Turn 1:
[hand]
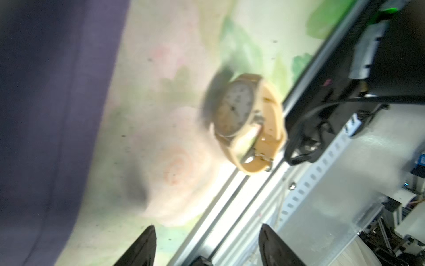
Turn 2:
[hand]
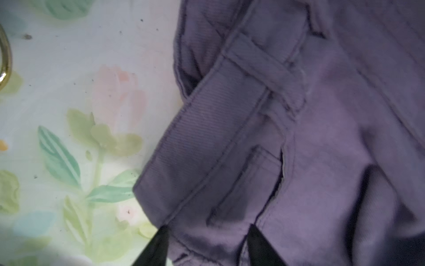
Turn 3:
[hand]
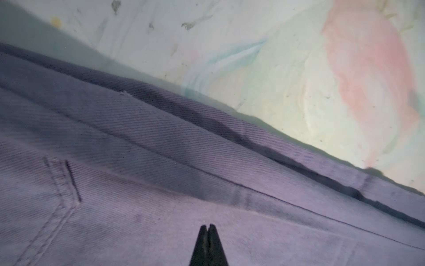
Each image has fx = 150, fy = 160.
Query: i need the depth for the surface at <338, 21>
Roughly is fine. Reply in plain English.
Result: 122 mm, roughly.
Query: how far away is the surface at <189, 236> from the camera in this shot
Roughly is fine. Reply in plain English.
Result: That's 126 mm.
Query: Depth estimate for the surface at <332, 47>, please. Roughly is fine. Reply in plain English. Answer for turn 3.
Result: It's 126 mm away.
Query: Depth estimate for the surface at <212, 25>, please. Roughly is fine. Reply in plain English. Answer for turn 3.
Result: Close to 101 mm.
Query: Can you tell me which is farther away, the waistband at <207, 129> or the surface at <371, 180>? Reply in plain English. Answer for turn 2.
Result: The surface at <371, 180> sits farther back.
